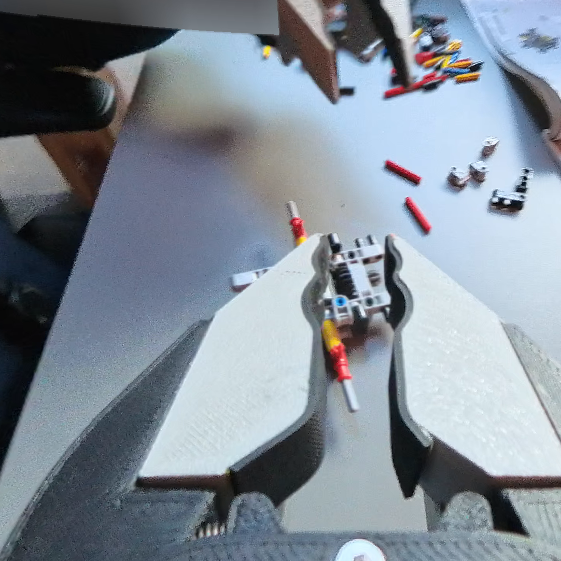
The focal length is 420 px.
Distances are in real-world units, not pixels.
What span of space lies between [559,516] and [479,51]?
17.48 inches

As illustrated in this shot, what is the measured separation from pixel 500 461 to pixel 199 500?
1.80 inches

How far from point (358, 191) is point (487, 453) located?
0.803ft

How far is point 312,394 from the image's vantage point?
77 mm

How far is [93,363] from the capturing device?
0.779 feet

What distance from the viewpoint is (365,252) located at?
233 millimetres

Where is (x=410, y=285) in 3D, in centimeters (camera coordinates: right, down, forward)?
(3.4, 0.2, 10.3)

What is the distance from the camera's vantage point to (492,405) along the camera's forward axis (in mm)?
69

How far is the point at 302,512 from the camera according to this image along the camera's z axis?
0.18 metres

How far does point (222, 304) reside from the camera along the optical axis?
0.814ft

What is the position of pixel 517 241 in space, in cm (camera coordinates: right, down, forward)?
(15.2, -2.4, 24.3)

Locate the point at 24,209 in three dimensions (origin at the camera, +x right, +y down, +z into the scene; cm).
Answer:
(-72.3, -20.8, 138.9)

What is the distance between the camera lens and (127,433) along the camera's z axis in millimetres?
76

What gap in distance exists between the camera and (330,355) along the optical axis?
0.20 meters

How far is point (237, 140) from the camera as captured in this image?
0.34 metres
